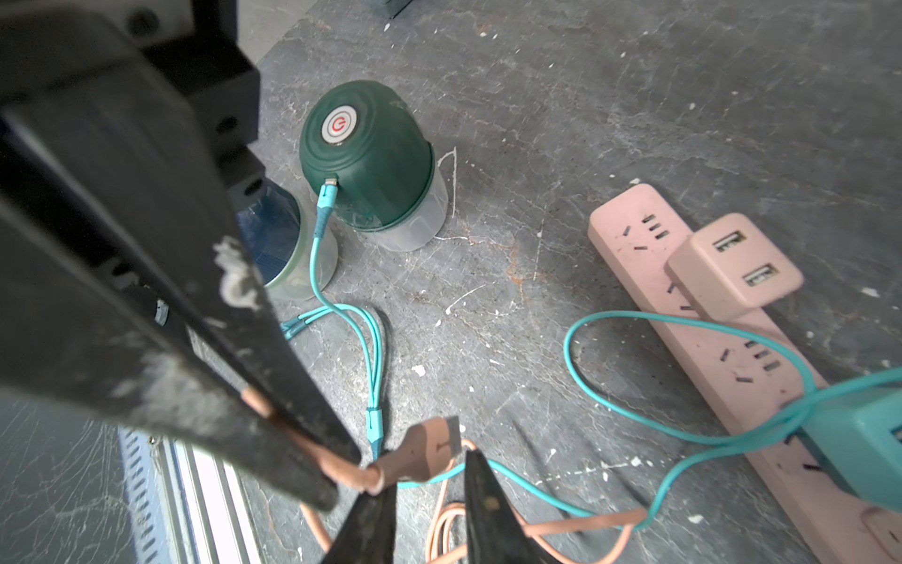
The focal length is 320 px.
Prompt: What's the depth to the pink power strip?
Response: 169mm

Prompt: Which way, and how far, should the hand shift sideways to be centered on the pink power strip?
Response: 165mm to the right

